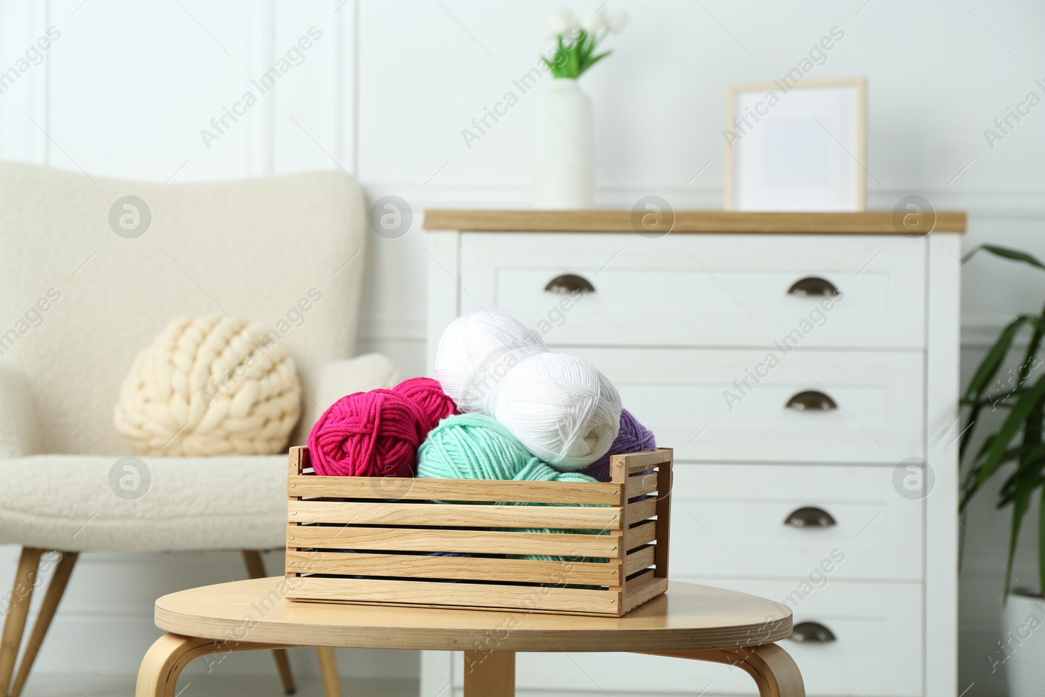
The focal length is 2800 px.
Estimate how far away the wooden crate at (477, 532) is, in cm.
278.3
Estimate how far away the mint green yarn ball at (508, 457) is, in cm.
289.9
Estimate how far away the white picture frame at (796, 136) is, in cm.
449.0
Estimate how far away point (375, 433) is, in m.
2.943
